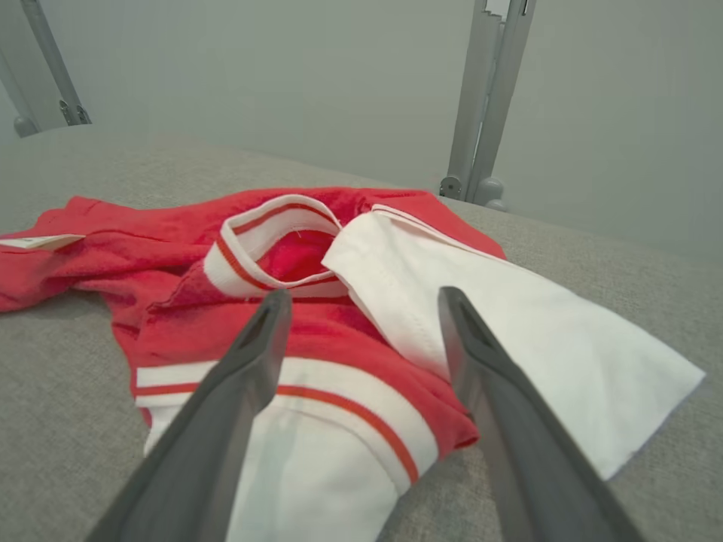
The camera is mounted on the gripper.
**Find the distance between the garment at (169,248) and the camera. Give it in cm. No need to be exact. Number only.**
20

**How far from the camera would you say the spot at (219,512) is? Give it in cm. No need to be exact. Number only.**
6

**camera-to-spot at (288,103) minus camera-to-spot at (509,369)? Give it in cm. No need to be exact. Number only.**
60

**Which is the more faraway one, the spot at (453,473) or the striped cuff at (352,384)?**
spot at (453,473)

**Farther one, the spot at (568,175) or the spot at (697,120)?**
spot at (568,175)

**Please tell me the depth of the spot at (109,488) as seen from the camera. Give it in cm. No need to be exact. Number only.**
14

